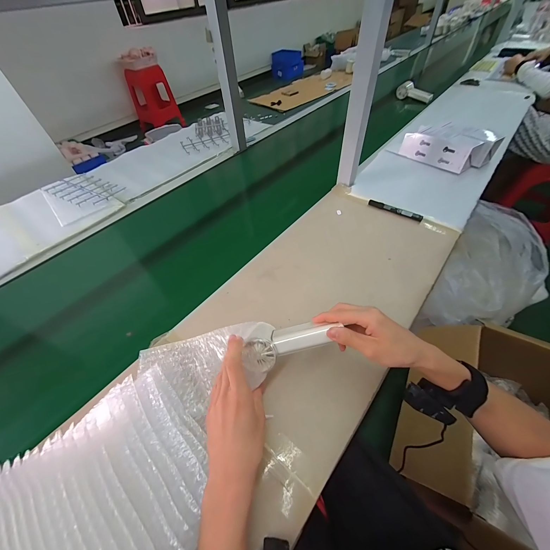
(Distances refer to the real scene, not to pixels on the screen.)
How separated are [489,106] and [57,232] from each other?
5.008ft

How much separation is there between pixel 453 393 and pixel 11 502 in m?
0.502

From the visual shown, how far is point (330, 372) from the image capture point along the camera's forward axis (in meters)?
0.406

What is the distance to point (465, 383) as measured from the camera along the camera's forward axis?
30.7 cm

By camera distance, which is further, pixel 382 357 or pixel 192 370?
pixel 192 370

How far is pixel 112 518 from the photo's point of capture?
0.794 feet

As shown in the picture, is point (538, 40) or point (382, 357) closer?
point (382, 357)

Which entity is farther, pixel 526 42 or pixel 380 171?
pixel 526 42

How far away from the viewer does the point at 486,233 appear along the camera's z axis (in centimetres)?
93.5

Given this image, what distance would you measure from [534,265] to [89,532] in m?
1.212

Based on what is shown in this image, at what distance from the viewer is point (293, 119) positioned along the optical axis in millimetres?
1001

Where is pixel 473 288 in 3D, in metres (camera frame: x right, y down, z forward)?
(0.736, 0.050, 0.906)

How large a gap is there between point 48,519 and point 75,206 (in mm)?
714

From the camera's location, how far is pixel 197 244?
693mm

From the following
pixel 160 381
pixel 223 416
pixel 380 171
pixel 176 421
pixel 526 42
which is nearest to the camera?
pixel 223 416

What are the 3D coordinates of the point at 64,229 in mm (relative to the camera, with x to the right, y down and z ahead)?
(-556, -120, 645)

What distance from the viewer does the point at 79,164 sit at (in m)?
2.190

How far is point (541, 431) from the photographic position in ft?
0.990

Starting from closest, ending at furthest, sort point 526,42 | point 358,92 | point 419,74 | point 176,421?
point 176,421, point 358,92, point 526,42, point 419,74

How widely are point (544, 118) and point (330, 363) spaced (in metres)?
1.697

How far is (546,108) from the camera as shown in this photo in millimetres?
1188

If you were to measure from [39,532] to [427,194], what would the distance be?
895mm

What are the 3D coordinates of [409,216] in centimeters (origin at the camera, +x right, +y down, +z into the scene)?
(33.2, -14.4, 60.3)
